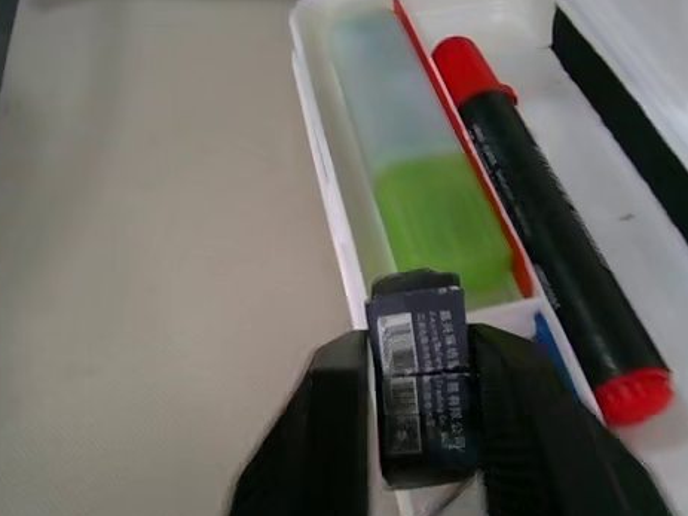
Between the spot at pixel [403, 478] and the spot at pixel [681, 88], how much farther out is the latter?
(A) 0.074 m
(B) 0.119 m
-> A
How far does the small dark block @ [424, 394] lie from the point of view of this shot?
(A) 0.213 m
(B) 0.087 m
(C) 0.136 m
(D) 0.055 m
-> B
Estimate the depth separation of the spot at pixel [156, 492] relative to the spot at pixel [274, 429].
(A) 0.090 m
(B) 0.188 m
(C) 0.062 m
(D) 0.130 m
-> C
